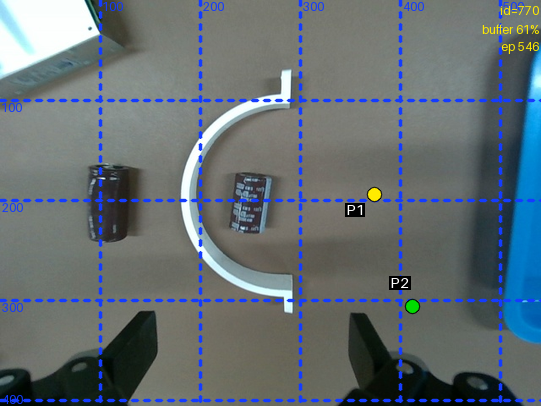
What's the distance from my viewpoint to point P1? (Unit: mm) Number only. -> 287
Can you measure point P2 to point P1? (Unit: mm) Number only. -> 117
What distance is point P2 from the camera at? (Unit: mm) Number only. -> 310
